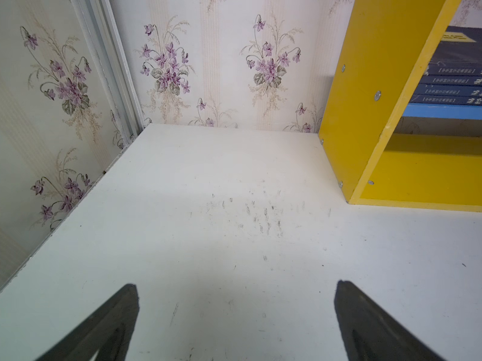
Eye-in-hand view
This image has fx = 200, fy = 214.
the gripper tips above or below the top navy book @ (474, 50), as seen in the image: Below.
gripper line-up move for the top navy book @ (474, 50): 26 cm to the right and 10 cm up.
